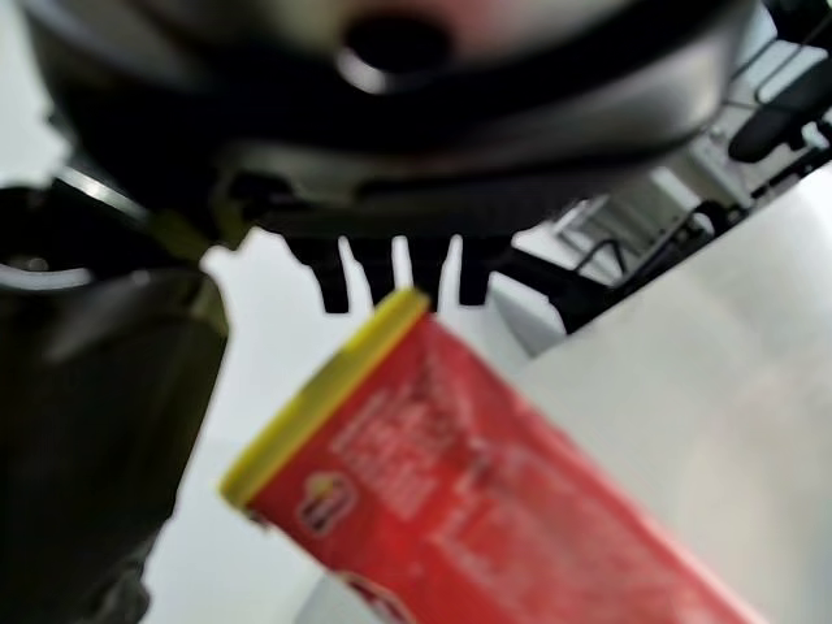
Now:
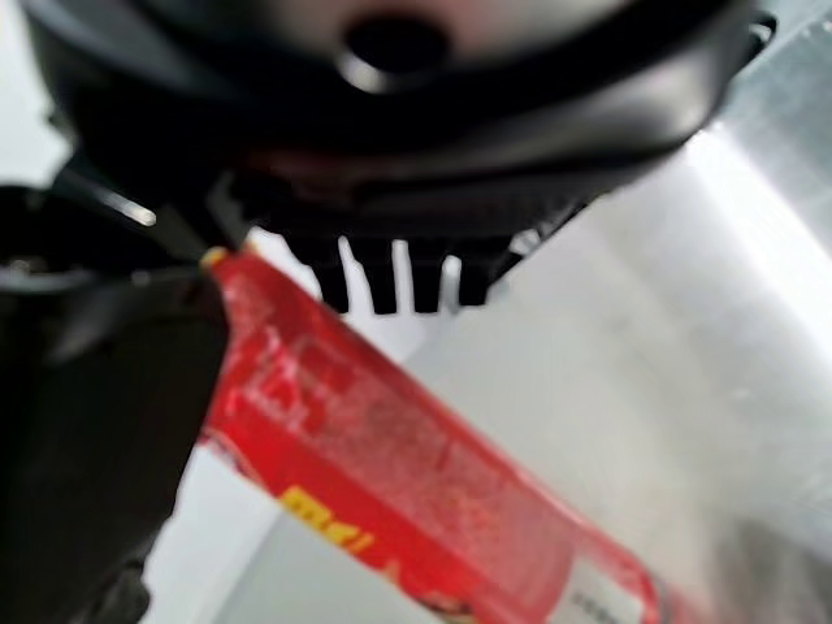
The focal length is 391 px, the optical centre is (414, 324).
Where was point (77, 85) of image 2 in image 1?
on the gripper
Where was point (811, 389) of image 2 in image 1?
out of view
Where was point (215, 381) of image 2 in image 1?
on the gripper
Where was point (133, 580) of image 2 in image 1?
on the gripper
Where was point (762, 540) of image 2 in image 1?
out of view
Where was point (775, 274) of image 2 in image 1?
out of view
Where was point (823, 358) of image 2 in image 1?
out of view
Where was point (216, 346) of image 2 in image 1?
on the gripper
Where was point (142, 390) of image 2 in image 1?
on the gripper
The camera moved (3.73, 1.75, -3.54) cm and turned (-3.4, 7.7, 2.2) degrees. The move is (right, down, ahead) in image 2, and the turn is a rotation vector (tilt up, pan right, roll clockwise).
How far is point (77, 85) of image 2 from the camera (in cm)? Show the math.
In image 1: it moves with the camera, so can't triangulate
Depth by eye ≈ 4.7 cm
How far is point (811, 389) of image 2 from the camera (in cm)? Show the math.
In image 1: out of view, so can't triangulate
Depth by eye ≈ 15.0 cm
